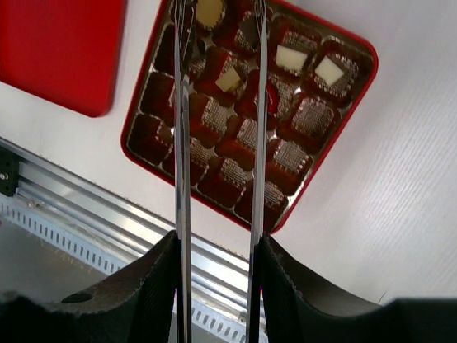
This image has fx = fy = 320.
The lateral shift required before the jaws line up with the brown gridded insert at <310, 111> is 3 inches right.
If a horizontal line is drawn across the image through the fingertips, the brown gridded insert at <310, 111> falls above it.
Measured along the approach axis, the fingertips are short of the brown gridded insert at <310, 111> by 7 inches.
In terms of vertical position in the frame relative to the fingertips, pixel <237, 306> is further down.
